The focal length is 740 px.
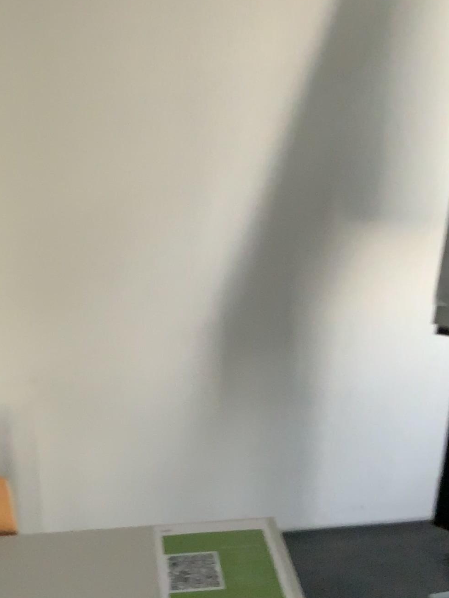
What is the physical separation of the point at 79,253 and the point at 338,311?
0.80 m

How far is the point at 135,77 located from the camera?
6.28 feet

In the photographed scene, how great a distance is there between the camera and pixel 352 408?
2.40 m

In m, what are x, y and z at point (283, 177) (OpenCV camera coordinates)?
(0.16, -0.34, 2.09)

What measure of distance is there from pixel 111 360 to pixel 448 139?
1.16 m

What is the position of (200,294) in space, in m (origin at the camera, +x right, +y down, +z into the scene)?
(-0.07, -0.01, 2.15)

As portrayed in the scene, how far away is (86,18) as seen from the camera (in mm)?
1843

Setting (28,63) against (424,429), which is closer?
(28,63)

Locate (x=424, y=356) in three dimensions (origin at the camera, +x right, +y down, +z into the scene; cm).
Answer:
(64, 19, 240)

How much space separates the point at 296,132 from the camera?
6.74 ft

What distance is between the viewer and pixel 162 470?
232cm

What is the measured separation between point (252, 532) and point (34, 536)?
1.30ft

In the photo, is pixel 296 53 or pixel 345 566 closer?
pixel 296 53

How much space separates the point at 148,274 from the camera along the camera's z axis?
6.89ft

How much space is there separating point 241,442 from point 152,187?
2.84 ft

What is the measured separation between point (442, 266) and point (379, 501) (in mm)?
1061

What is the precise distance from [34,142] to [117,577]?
1.16m

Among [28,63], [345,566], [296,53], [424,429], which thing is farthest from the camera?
[424,429]

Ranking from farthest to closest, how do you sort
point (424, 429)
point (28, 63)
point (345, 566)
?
1. point (424, 429)
2. point (345, 566)
3. point (28, 63)

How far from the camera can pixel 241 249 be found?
7.01 ft

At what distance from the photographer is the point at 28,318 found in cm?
206

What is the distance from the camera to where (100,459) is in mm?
2256
